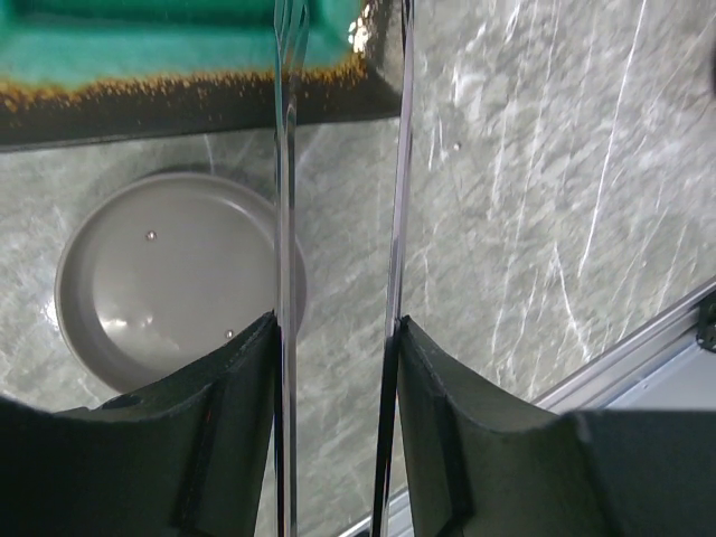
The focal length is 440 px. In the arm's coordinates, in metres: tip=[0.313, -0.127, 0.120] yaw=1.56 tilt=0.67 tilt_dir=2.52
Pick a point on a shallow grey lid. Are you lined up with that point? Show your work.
Shallow grey lid: pixel (168, 269)
Spot straight below the gripper: (267, 243)
Gap right in the image ≈ -0.052 m
Gap up in the image ≈ -0.008 m
Image right, in the arm's axes = (cos(yaw), sin(yaw)) = (cos(1.56), sin(1.56)) = (0.011, 1.000)
Image up, in the arm's axes = (-sin(yaw), cos(yaw)) = (-1.000, 0.011)
Move = gap right × image right + gap up × image up = -0.052 × (0.011, 1.000) + (-0.008) × (-1.000, 0.011) = (0.007, -0.052) m
Target = tip + move = (0.313, -0.127) + (0.007, -0.052) = (0.320, -0.179) m
Length of the move = √(0.007² + (-0.052)²) = 0.052 m
Lined up (within 0.02 m)? 0.052 ≥ 0.02, so no
